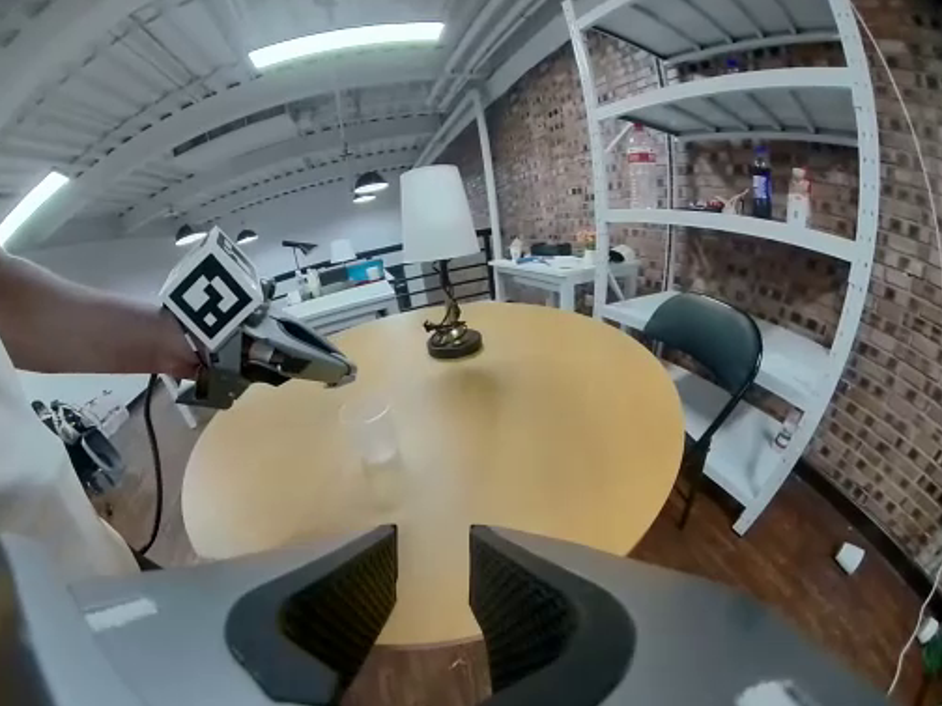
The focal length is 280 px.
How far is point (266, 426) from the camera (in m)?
0.502
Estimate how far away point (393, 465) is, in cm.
36.4
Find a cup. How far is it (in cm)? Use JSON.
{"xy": [374, 424], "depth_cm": 33.2}
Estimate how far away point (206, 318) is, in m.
0.175
